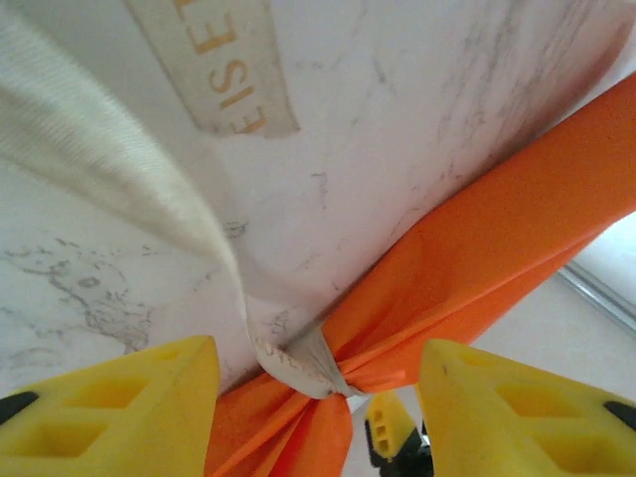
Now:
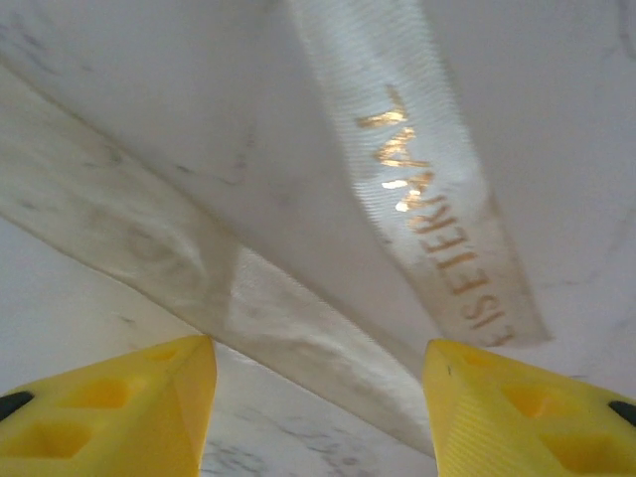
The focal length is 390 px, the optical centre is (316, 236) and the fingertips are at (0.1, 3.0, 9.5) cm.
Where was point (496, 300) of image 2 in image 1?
[245, 68]
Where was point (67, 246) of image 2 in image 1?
out of view
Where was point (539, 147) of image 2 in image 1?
out of view
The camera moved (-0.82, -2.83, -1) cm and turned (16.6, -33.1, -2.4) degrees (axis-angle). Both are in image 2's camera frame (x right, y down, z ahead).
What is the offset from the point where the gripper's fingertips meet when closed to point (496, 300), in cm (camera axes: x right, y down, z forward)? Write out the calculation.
Match in image 1: (245, 68)
Lens distortion: small
Corrected for the turn = (245, 68) rotated by (-16.6, 33.1, 2.4) degrees = (483, 188)
Parallax in y = 188 - 300 = -112 px
Pixels from centre = 188 - 236 = -48 px
Depth = (focal length * move down - pixels from centre * move ahead) / parallax = (390 * (-2.83) - (-48) * (-1)) / (-112) = (-1103.7 - 48) / (-112) = -1151.7 / (-112) = 10.3 cm
Right of the camera = (x - centre x) * depth / focal length = (496 - 316) * 10.3 / 390 = 4.8 cm
Down from the camera = (y - centre y) * depth / focal length = (300 - 236) * 10.3 / 390 = 1.7 cm
Offset = (right, down, depth) - fingertips = (4.8, 1.7, 10.3) - (0.1, 3.0, 9.5) = (4.7, -1.3, 0.8) cm
Between the fingers? maybe
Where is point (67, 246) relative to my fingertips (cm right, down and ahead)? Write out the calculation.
Match in image 1: out of view, so can't triangulate
Depth ~ 7.6 cm
Right of the camera = (x - centre x) * depth / focal length = (67 - 316) * 7.6 / 390 = -4.9 cm
Down from the camera = (y - centre y) * depth / focal length = (246 - 236) * 7.6 / 390 = 0.2 cm
Offset = (right, down, depth) - fingertips = (-4.9, 0.2, 7.6) - (0.1, 3.0, 9.5) = (-5.0, -2.8, -1.9) cm
Between the fingers? no
